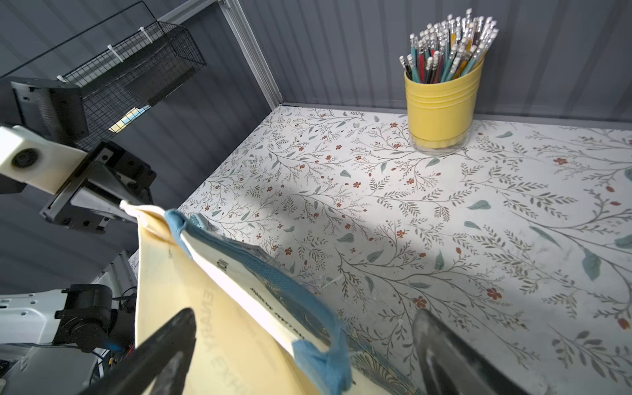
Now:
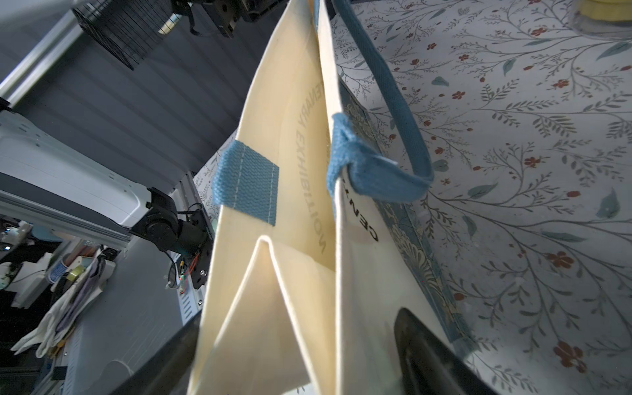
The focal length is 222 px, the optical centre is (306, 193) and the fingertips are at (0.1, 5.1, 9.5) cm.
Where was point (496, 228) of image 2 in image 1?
[385, 283]
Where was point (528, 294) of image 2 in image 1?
[406, 331]
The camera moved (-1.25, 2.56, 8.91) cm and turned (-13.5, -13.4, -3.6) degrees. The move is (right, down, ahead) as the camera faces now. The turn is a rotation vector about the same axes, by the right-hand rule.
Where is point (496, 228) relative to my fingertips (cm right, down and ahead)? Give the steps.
In image 1: (385, 283)
Lens distortion: small
With the camera's turn undone = (385, 283) rotated by (13.5, 13.4, 3.6) degrees = (437, 239)
Shift in x = 437 - 496 = -59 px
Pixels from centre = 437 - 306 = 131 px
Depth = (focal length * move right - pixels from centre * move ahead) / shift = (222 * (-1.25) - 131 * 8.91) / (-59) = (-277.5 - 1167.21) / (-59) = -1444.71 / (-59) = 24.5 cm
Right of the camera ~ 21.1 cm
Down from the camera ~ 3.6 cm
Offset = (right, down, depth) - fingertips = (21.1, 3.6, 24.5) - (0.1, 5.1, 9.5) = (21.0, -1.5, 15.0) cm
Would closing now pinch that exact spot? no
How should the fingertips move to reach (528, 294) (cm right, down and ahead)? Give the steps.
In image 1: (406, 331)
Lens distortion: small
With the camera's turn undone = (406, 331) rotated by (13.5, 13.4, 3.6) degrees = (452, 287)
Shift in x = 452 - 528 = -76 px
Pixels from centre = 452 - 306 = 146 px
Depth = (focal length * move right - pixels from centre * move ahead) / shift = (222 * (-1.25) - 146 * 8.91) / (-76) = (-277.5 - 1300.86) / (-76) = -1578.36 / (-76) = 20.8 cm
Right of the camera ~ 21.0 cm
Down from the camera ~ 8.9 cm
Offset = (right, down, depth) - fingertips = (21.0, 8.9, 20.8) - (0.1, 5.1, 9.5) = (20.9, 3.8, 11.3) cm
Would closing now pinch that exact spot? no
